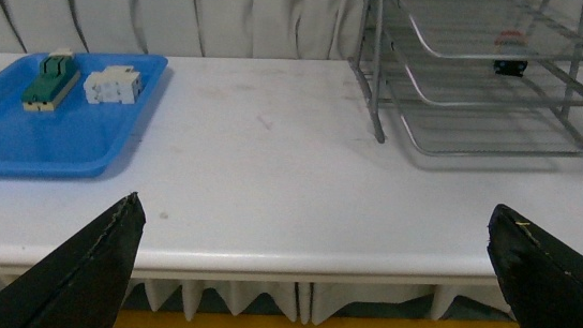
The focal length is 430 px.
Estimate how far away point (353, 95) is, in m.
0.695
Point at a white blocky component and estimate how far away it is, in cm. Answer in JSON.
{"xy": [117, 83], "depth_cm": 64.4}
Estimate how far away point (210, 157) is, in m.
0.551
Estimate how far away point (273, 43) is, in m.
0.786
